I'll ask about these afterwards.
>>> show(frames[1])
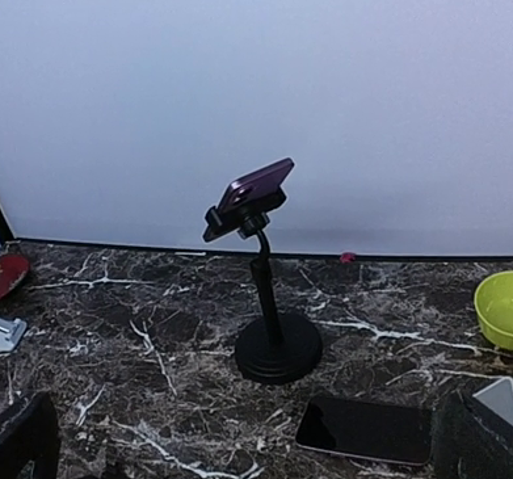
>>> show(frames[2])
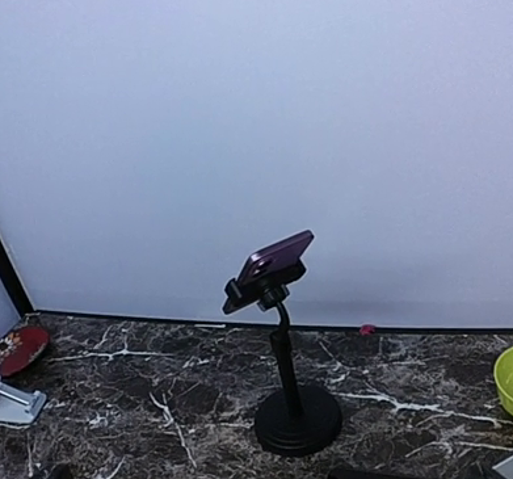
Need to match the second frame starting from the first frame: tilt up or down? up
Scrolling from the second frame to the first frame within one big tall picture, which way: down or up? down
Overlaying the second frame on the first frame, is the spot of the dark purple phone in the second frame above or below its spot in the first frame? below
